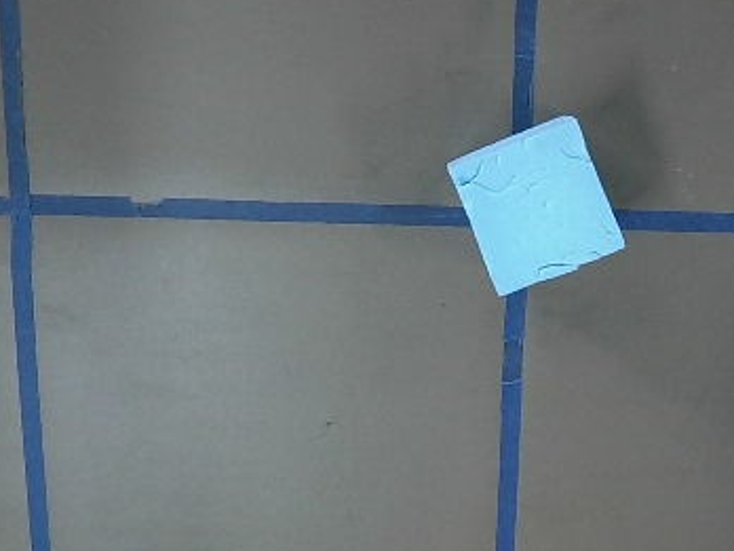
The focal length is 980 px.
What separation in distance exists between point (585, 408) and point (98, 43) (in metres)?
0.29

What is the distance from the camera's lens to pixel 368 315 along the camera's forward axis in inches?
19.36

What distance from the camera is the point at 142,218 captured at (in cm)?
49.4

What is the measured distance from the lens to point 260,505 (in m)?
0.52

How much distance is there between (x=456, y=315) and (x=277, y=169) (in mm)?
113

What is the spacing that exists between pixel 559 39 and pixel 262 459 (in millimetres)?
258

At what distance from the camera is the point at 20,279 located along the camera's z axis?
0.51m

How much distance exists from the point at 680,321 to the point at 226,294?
0.23 meters

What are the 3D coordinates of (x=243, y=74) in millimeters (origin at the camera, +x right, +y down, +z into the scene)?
(-58, -95, 475)

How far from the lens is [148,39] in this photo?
476 mm

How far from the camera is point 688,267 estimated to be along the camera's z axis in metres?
0.47

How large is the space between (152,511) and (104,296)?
0.12 metres

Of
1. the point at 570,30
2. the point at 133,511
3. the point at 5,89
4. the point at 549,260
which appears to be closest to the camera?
the point at 549,260

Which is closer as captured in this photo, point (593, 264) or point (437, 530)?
point (593, 264)

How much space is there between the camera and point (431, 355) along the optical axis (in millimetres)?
493

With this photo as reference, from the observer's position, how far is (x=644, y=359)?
482mm

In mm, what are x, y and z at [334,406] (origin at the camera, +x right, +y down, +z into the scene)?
(-16, 67, 503)

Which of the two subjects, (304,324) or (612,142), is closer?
(612,142)

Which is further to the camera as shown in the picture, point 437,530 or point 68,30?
point 437,530

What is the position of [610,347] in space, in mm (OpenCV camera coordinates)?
(122, 36, 482)

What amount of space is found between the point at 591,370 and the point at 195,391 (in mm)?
201

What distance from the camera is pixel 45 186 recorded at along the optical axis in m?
0.50

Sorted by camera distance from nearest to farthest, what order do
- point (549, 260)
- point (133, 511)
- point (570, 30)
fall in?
point (549, 260)
point (570, 30)
point (133, 511)
